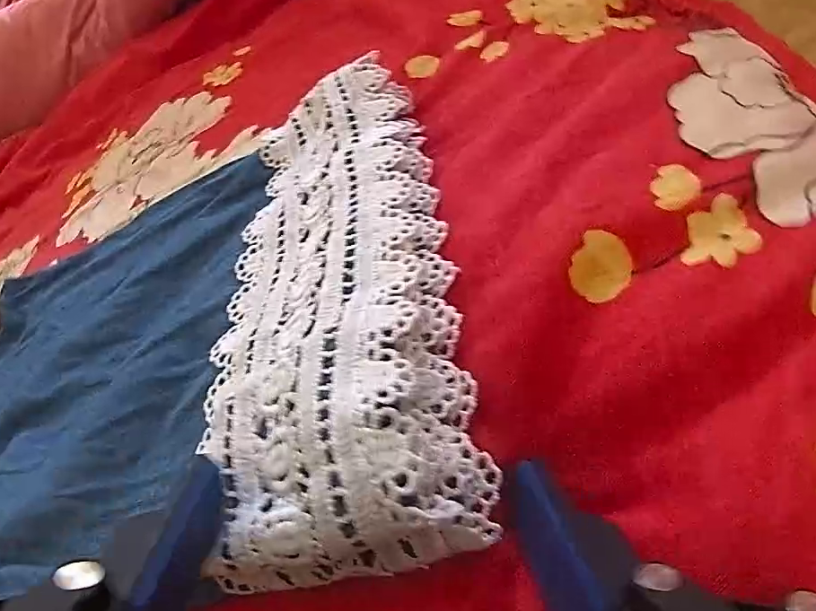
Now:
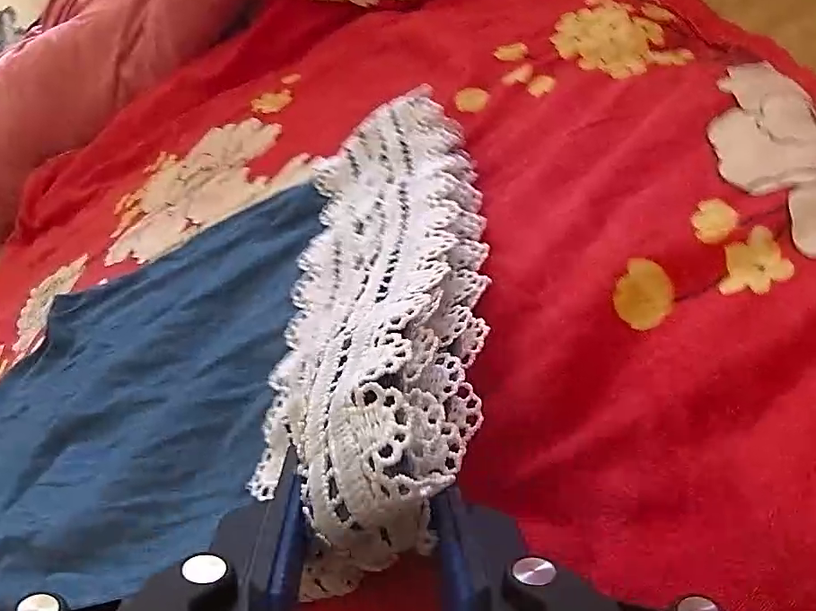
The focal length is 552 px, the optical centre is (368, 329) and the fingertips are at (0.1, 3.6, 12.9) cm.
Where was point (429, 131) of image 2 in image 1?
[376, 97]
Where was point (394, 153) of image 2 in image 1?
[340, 121]
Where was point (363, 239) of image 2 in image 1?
[308, 209]
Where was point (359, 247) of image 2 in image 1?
[305, 218]
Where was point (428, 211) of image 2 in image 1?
[377, 182]
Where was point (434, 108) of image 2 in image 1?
[381, 73]
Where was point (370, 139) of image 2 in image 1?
[315, 107]
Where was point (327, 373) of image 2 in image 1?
[269, 348]
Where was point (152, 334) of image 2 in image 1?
[101, 313]
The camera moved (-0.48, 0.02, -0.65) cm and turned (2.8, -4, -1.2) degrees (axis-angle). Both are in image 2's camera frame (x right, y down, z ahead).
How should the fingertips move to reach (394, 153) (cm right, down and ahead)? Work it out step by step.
Same point in image 1: (340, 121)
Lens distortion: too large to triangulate
Depth by eye ≈ 21.4 cm
Right of the camera ≈ 1.1 cm
Down from the camera ≈ -7.1 cm
From the fingertips = (right, down, depth) - fingertips = (1.1, -7.1, 21.4) - (0.1, 3.6, 12.9) = (1.0, -10.7, 8.5) cm
If I closed now, would that point be between the fingertips? no
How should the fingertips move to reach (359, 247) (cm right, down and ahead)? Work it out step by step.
Same point in image 1: (305, 218)
Lens distortion: too large to triangulate
Depth by eye ≈ 18.5 cm
Right of the camera = (x - centre x) × depth / focal length = (359 - 368) × 18.5 / 552 = -0.3 cm
Down from the camera = (y - centre y) × depth / focal length = (247 - 329) × 18.5 / 552 = -2.7 cm
From the fingertips = (right, down, depth) - fingertips = (-0.3, -2.7, 18.5) - (0.1, 3.6, 12.9) = (-0.4, -6.3, 5.6) cm
If I closed now, would that point be between the fingertips? no
